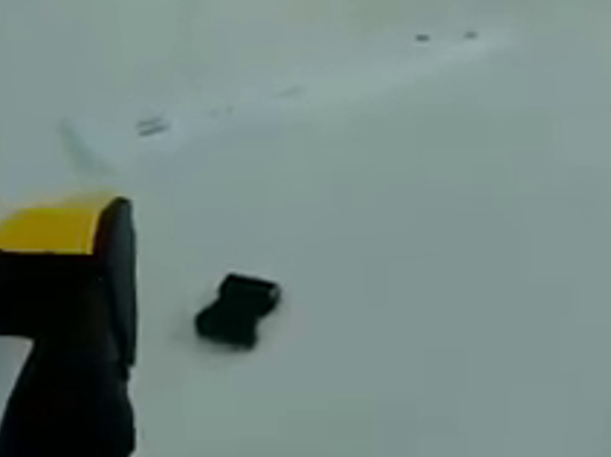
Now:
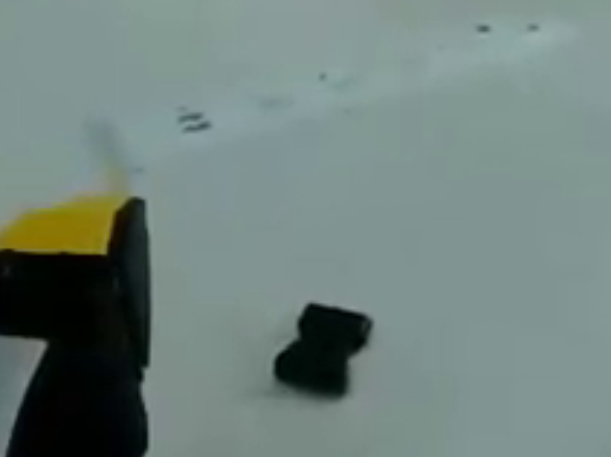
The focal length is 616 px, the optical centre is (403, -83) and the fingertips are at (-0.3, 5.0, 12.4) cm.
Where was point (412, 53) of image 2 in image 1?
[381, 59]
